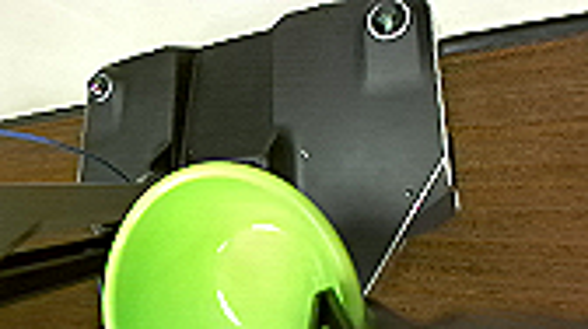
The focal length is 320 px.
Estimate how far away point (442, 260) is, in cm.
62.0
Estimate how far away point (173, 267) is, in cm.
16.7
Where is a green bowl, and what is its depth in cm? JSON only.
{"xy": [229, 253], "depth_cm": 17.7}
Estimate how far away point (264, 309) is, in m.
0.17
